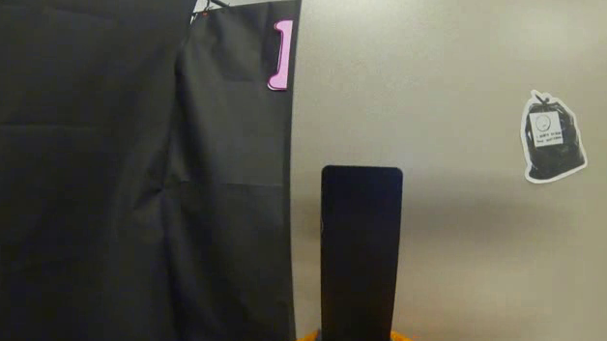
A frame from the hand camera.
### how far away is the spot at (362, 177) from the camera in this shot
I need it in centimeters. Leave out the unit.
12

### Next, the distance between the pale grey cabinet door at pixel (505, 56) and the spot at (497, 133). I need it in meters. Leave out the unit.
0.05

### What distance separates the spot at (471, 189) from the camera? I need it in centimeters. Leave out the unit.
13

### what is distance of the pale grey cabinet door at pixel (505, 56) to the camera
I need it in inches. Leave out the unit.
5

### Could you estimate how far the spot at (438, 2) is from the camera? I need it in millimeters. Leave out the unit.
139

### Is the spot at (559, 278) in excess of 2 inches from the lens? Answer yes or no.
yes

